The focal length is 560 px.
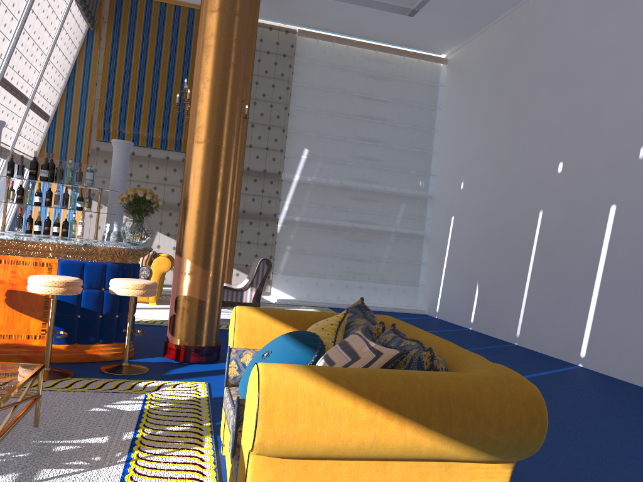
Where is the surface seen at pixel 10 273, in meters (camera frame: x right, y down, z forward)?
(-2.69, 0.23, 4.65)

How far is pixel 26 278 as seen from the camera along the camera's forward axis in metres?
4.70

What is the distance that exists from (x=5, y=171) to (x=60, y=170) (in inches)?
32.7

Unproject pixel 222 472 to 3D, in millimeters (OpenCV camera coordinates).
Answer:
(-579, 1182, 2911)

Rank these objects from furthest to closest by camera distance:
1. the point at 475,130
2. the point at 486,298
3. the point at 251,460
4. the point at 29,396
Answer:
the point at 475,130 → the point at 486,298 → the point at 29,396 → the point at 251,460

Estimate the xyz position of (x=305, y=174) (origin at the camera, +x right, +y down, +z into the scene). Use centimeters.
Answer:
(-59, -153, 1182)

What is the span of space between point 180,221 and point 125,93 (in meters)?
6.69

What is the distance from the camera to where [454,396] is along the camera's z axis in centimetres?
181

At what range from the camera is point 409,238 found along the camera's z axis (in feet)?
40.8

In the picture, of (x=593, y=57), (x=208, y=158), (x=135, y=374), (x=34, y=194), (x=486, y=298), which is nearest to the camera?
(x=135, y=374)

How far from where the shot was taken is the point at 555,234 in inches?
323

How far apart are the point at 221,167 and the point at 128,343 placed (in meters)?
1.83

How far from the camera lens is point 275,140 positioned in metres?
11.8

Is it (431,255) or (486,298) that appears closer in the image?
(486,298)

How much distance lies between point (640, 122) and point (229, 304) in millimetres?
5922

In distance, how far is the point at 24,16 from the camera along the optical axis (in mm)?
7852

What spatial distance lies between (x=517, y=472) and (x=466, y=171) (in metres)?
8.44

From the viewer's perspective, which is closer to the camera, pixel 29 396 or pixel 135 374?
pixel 29 396

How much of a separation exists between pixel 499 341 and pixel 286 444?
26.1 ft

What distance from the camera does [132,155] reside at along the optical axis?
11.1 metres

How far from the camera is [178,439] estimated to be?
10.8 ft

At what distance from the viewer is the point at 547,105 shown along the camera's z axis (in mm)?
8724
